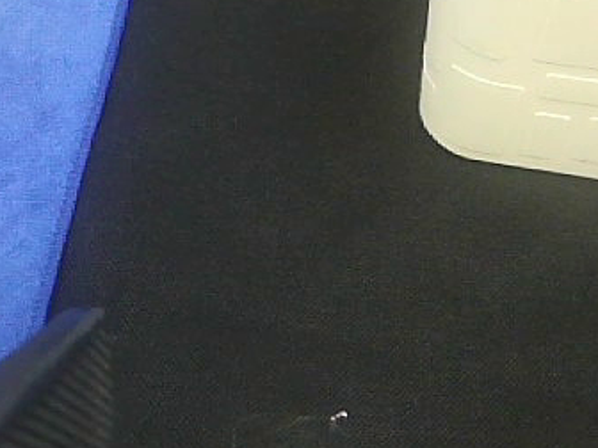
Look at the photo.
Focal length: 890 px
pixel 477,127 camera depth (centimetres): 40.7
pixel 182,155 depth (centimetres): 42.5
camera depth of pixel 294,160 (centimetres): 42.6
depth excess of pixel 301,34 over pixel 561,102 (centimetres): 9.1
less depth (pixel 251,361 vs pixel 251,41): pixel 251,361
